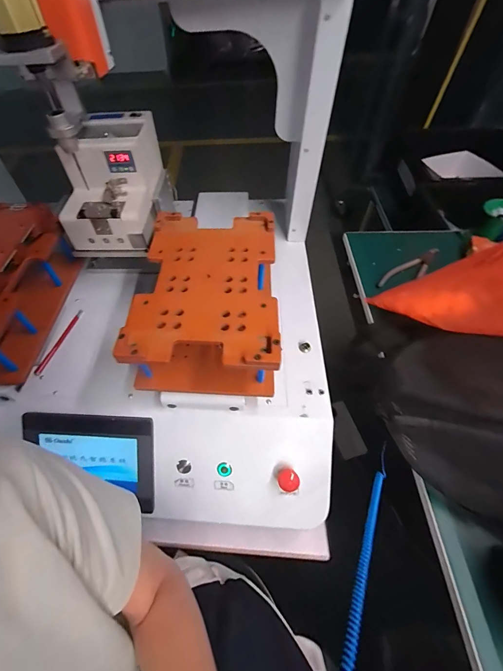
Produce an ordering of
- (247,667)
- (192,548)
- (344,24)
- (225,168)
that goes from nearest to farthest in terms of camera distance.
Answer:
(344,24), (247,667), (192,548), (225,168)

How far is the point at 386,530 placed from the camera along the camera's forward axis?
3.422ft

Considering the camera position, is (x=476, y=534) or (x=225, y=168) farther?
(x=225, y=168)

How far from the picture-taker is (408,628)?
0.790 m

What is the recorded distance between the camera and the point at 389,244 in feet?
2.034

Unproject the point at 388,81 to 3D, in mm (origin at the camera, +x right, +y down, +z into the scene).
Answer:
(654, -1249, 1460)

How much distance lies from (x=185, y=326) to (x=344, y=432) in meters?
0.587

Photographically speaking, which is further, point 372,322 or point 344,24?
point 372,322

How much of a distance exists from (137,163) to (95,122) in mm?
122

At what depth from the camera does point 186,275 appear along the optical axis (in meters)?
0.422

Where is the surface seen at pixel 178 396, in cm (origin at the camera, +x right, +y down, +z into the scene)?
(-10.8, 8.2, 43.9)

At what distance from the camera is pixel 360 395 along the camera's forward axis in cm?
52.8

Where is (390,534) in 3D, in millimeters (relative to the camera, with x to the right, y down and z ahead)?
(394, 575, 1034)

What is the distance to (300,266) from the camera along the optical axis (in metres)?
0.631

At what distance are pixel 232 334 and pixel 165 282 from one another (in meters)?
0.126

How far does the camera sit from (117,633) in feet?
0.990

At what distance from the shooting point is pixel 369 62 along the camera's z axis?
55.03 inches

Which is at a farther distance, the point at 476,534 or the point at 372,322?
the point at 372,322

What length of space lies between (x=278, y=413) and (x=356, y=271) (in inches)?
12.00

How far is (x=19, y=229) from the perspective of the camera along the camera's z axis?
0.411 meters

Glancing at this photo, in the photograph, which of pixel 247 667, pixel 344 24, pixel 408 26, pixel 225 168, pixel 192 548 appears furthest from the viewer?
pixel 225 168

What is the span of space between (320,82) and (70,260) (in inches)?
19.59

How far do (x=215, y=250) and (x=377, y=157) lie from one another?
4.951 feet
